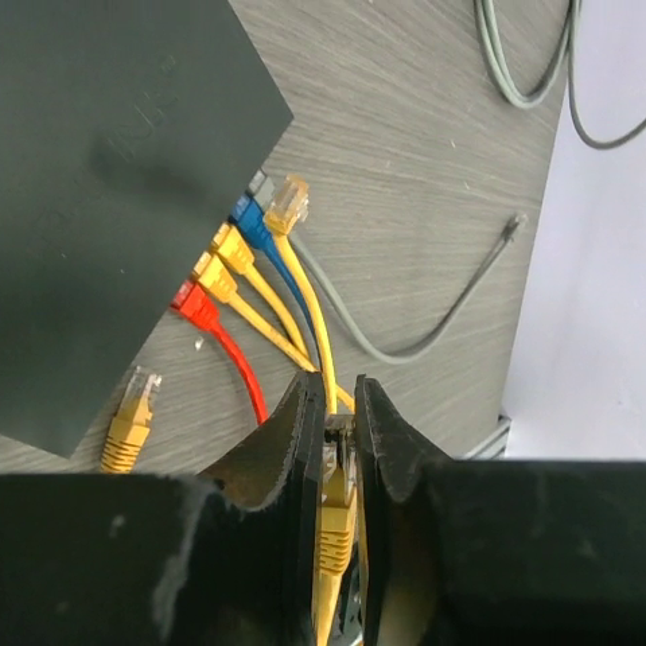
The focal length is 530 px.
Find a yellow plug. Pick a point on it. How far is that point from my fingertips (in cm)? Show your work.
Where the fingertips would meet: pixel (337, 390), depth ≈ 14.9 cm
Yellow plug: pixel (131, 423), depth ≈ 20.4 cm
Forward = object depth - fingertip depth = 20.4 - 14.9 = 5.5 cm
Right of the fingertips ≈ -8.1 cm
Down from the fingertips ≈ 2.0 cm
Total distance = sqrt(forward^2 + right^2 + down^2) = sqrt(5.5^2 + (-8.1)^2 + 2.0^2) = 10.0 cm
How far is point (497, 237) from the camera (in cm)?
53.1
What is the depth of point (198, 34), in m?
0.17
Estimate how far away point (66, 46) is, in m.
0.14
